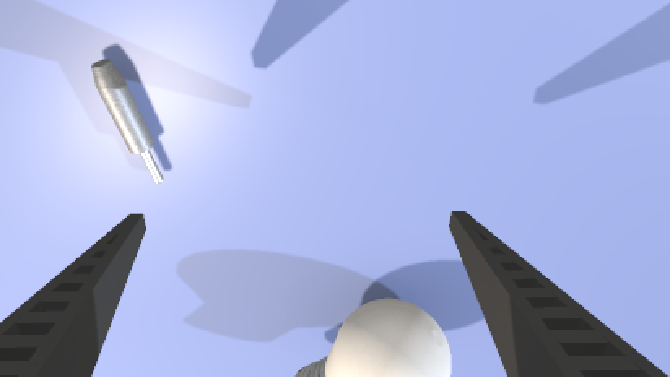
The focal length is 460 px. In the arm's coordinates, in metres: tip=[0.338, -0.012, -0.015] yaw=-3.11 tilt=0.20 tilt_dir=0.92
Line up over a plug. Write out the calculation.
Plug: pixel (126, 112)
Where the gripper would land: (312, 138)
Error right in the picture ≈ -0.069 m
Error up in the picture ≈ 0.012 m
Picture right, in the arm's axes = (cos(yaw), sin(yaw)) = (cos(-3.11), sin(-3.11)) = (-1.000, -0.032)
Picture up, in the arm's axes = (-sin(yaw), cos(yaw)) = (0.032, -1.000)
Move = error right × picture right + error up × picture up = -0.069 × (-1.000, -0.032) + 0.012 × (0.032, -1.000) = (0.069, -0.010) m
Goal = tip + move = (0.338, -0.012) + (0.069, -0.010) = (0.407, -0.022) m
Length of the move = √(0.069² + (-0.010)²) = 0.070 m
Lined up already (within 0.02 m)? 0.070 ≥ 0.02, so no
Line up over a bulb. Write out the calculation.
Bulb: pixel (381, 363)
Where the gripper would land: (312, 138)
Error right in the picture ≈ 0.035 m
Error up in the picture ≈ -0.083 m
Picture right, in the arm's axes = (cos(yaw), sin(yaw)) = (cos(-3.11), sin(-3.11)) = (-1.000, -0.032)
Picture up, in the arm's axes = (-sin(yaw), cos(yaw)) = (0.032, -1.000)
Move = error right × picture right + error up × picture up = 0.035 × (-1.000, -0.032) + (-0.083) × (0.032, -1.000) = (-0.038, 0.082) m
Goal = tip + move = (0.338, -0.012) + (-0.038, 0.082) = (0.300, 0.070) m
Length of the move = √((-0.038)² + 0.082²) = 0.090 m
Lined up already (within 0.02 m)? 0.090 ≥ 0.02, so no
